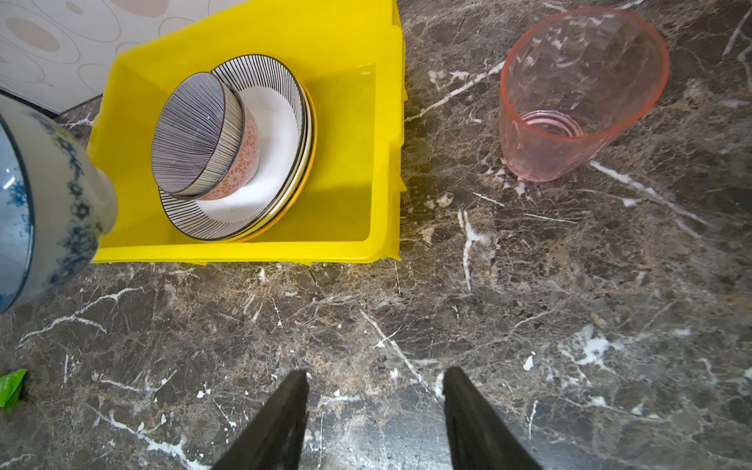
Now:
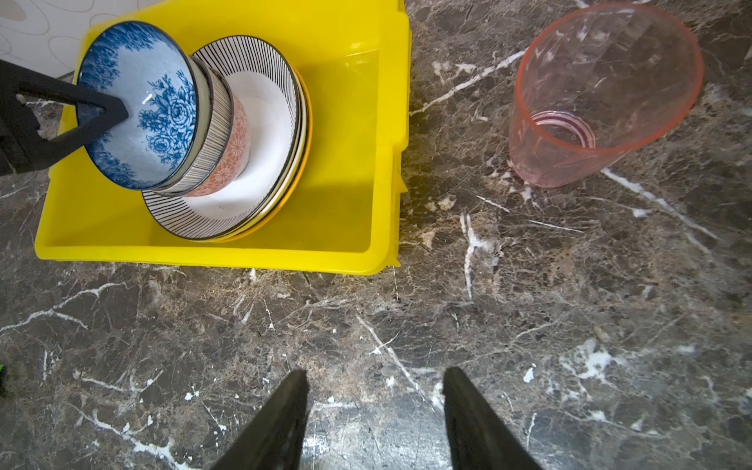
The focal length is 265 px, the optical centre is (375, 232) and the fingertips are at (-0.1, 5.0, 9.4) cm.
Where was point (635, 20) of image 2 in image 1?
[607, 23]
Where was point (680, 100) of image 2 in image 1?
[652, 90]
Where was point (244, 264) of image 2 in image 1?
[253, 257]
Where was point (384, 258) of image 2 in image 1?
[383, 244]
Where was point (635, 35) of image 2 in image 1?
[609, 37]
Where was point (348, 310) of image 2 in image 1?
[352, 306]
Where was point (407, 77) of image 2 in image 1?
[401, 82]
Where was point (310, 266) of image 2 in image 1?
[314, 255]
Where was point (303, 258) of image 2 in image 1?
[307, 249]
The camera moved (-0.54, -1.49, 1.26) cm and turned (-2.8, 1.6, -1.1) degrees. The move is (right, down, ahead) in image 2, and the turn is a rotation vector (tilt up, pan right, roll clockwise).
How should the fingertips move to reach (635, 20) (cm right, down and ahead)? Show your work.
Same point in image 1: (607, 23)
Lens distortion: small
With the camera's turn undone = (607, 23) rotated by (2.8, -1.6, 1.1) degrees = (607, 11)
Shift in x = 607 - 635 = -28 px
Pixels from centre = 607 - 375 = 232 px
Depth = (focal length × move right - pixels from centre × move ahead) / shift = (265 × (-0.54) - 232 × 1.26) / (-28) = (-143.1 - 292.32) / (-28) = -435.42 / (-28) = 15.6 cm
Right of the camera ≈ 15.3 cm
Down from the camera ≈ -11.8 cm
From the fingertips = (right, down, depth) - fingertips = (15.3, -11.8, 15.6) - (-0.1, 5.0, 9.4) = (15.4, -16.8, 6.2) cm
Between the fingers? no
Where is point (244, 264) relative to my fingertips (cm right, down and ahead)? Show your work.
Same point in image 1: (253, 257)
Lens distortion: small
With the camera's turn undone = (253, 257) rotated by (2.8, -1.6, 1.1) degrees = (244, 242)
Shift in y = 242 - 264 = -22 px
Pixels from centre = 242 - 232 = 10 px
Depth = (focal length × move down - pixels from centre × move ahead) / shift = (265 × (-1.49) - 10 × 1.26) / (-22) = (-394.85 - 12.6) / (-22) = -407.45 / (-22) = 18.5 cm
Right of the camera = (x - centre x) × depth / focal length = (244 - 375) × 18.5 / 265 = -9.1 cm
Down from the camera = (y - centre y) × depth / focal length = (264 - 232) × 18.5 / 265 = 2.2 cm
From the fingertips = (right, down, depth) - fingertips = (-9.1, 2.2, 18.5) - (-0.1, 5.0, 9.4) = (-9.0, -2.8, 9.1) cm
Between the fingers? no
